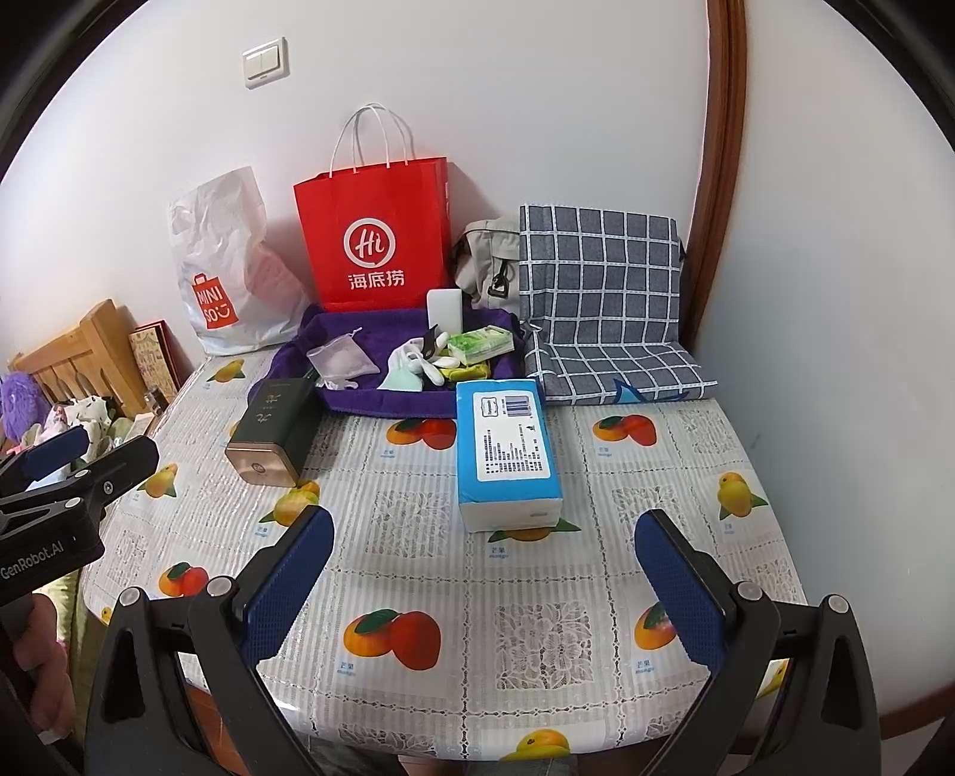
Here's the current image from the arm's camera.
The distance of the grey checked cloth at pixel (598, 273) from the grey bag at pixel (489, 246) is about 17.5 cm.
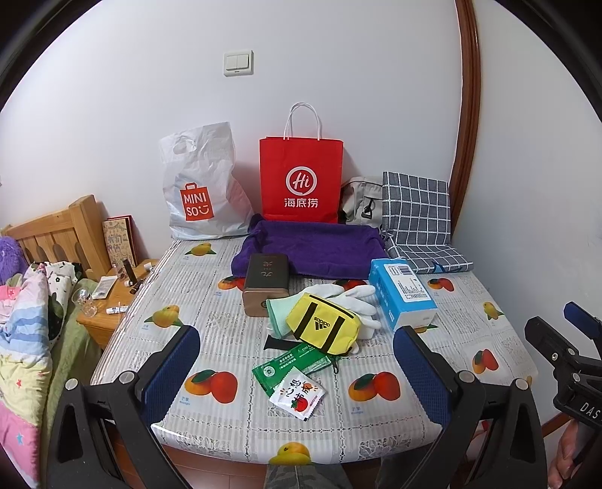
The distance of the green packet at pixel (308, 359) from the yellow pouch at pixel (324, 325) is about 5.9 cm.
